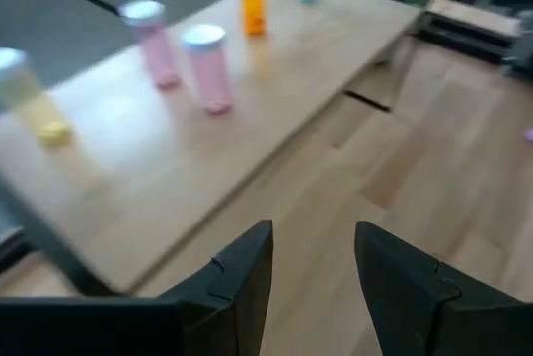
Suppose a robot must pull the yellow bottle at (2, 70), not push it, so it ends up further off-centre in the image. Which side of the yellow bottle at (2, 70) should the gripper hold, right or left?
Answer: left
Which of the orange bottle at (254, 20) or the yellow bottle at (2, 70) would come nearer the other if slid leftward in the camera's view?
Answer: the orange bottle
